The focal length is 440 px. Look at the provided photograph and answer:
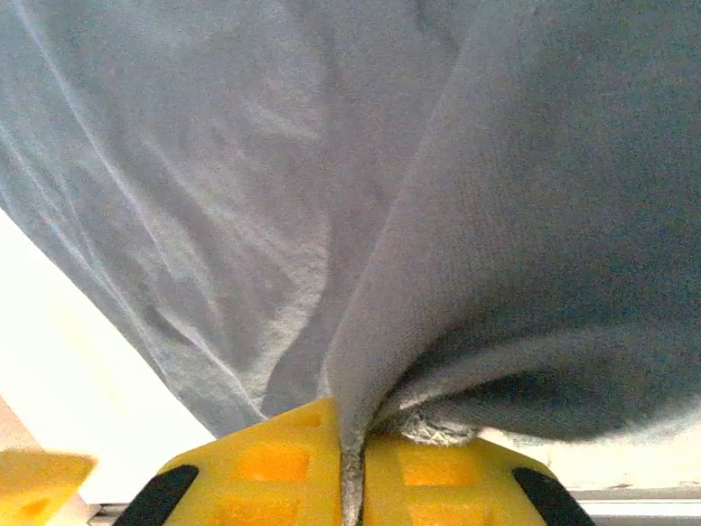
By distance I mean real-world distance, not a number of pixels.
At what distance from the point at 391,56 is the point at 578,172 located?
0.068m

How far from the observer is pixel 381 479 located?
62 millimetres

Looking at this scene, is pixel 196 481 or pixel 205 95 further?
pixel 205 95

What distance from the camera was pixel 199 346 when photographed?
0.916 ft

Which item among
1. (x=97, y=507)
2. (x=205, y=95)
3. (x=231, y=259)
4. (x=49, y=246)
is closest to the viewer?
(x=205, y=95)

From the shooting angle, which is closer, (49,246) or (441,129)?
(441,129)

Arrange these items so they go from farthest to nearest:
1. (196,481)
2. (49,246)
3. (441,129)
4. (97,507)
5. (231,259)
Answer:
(97,507) → (49,246) → (231,259) → (441,129) → (196,481)

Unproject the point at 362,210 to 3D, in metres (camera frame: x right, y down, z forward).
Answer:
(0.005, -0.020, 0.172)

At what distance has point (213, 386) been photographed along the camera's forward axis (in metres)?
0.294

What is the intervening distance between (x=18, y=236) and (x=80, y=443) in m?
0.300

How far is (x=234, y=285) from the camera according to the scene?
0.233m

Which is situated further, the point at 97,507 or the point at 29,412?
the point at 97,507

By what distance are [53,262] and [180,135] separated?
8.21 inches

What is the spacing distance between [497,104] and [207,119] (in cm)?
12.5

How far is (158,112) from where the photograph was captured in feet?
0.660

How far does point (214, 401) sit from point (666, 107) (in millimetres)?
291

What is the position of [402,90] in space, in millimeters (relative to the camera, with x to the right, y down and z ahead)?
(17, -57, 143)

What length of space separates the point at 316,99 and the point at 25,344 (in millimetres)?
466

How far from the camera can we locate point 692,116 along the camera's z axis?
0.106 m

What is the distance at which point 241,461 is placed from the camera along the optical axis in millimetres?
68

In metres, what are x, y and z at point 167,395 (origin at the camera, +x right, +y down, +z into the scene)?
(-0.141, 0.102, 0.337)

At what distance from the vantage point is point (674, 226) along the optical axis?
11.3 cm

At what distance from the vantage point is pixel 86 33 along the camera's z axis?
0.658 feet
